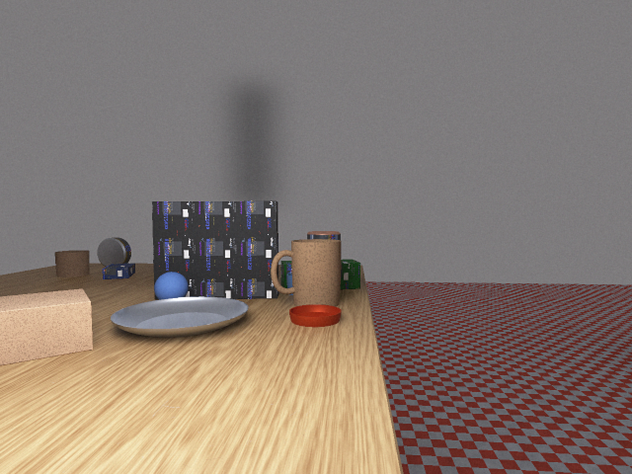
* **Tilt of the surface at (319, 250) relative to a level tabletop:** 90 deg
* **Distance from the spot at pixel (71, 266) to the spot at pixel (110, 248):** 14.6 cm
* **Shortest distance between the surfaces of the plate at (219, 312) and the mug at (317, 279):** 6.4 cm
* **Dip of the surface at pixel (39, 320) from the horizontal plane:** 90 deg
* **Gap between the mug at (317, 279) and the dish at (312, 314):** 2.7 cm
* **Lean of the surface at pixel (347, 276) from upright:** 0 deg
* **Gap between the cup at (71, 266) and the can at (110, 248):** 7.7 cm
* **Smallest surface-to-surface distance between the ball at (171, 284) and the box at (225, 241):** 0.7 cm
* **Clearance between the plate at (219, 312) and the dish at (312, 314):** 5.7 cm
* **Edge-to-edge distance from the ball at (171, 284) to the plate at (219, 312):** 3.0 cm
